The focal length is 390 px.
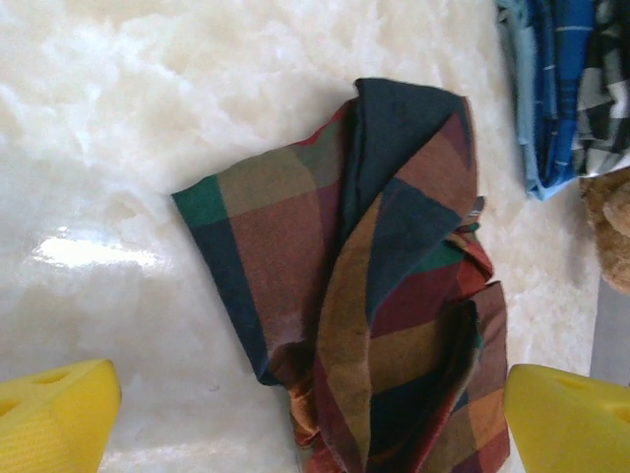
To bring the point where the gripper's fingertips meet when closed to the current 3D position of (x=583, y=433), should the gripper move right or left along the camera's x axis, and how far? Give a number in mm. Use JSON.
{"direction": "right", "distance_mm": 49}

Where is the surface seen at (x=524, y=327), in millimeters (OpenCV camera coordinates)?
(262, 107, 467)

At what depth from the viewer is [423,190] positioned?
225 mm

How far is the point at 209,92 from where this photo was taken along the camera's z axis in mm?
213

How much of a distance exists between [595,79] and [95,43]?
0.421 meters

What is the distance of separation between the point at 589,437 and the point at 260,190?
0.163 meters

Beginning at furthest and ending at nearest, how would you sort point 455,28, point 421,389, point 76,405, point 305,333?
point 455,28 > point 421,389 > point 305,333 > point 76,405

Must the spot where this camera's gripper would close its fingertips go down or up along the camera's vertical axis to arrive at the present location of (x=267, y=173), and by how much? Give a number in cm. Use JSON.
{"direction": "up", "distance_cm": 6.9}

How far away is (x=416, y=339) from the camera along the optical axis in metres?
0.266

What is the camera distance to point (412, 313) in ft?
0.867

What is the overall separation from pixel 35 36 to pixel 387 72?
0.230 meters

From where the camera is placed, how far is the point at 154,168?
196 millimetres

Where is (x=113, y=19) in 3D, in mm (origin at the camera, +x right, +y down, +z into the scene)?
(-93, -105, 182)

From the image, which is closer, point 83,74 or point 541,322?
point 83,74

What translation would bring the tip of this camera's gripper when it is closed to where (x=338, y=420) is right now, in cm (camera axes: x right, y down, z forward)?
(1.5, 5.9, 10.7)

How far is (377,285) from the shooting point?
19.8 centimetres

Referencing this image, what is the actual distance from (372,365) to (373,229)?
0.303 ft

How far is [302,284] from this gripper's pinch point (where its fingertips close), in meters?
0.117

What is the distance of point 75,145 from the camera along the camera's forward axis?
0.174 metres

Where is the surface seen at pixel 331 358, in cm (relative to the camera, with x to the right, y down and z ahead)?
(1.2, 6.0, 19.6)

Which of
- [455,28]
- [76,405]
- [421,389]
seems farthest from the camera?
[455,28]

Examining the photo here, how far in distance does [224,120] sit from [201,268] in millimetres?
84

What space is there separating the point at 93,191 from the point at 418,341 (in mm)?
218

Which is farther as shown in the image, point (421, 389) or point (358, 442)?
point (421, 389)

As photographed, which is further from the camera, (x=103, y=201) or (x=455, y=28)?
(x=455, y=28)

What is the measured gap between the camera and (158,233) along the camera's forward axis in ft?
0.650

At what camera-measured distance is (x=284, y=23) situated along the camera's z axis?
0.793ft
